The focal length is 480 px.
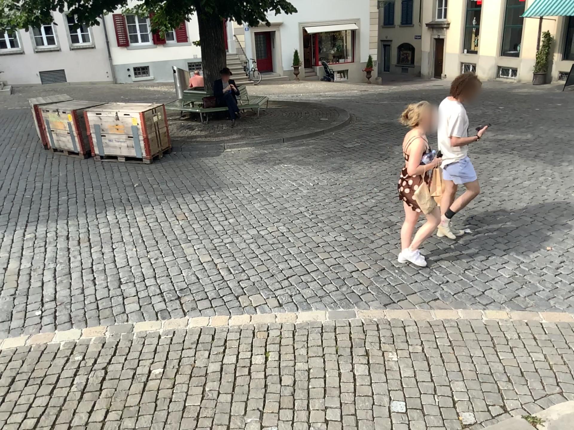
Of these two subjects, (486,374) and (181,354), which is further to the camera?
(181,354)

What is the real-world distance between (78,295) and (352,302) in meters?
2.69

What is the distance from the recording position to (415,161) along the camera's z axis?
4.39 m

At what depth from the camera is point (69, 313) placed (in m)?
4.48

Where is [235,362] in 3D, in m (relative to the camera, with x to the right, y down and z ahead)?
(-0.36, 1.15, 3.70)

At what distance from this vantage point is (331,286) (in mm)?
4754

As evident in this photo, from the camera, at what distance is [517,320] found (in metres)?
4.07

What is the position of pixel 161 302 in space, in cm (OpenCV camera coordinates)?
(-116, 84, 459)

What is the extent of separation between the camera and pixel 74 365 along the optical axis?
3781mm

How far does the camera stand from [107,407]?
330 centimetres

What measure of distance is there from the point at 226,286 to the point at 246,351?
1.07 meters

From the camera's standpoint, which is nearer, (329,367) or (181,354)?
(329,367)

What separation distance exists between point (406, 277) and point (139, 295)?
8.82 feet

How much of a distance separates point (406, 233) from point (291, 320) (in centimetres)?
156

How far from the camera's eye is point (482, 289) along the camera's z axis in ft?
15.1

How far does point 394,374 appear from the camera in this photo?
3.48 m

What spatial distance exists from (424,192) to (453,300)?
1.05 m

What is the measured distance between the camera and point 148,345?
401cm

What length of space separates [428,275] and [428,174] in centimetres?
110

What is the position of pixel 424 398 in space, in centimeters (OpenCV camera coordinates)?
(96, 124, 322)
